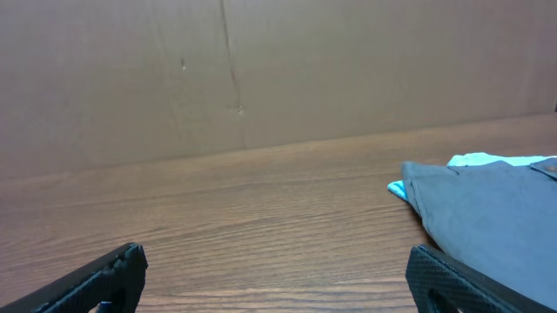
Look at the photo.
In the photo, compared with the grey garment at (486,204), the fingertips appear lower.
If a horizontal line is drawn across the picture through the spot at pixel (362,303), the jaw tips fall above it.
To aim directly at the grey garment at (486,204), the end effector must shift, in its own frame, down.
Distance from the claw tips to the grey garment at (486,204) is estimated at 319 mm.
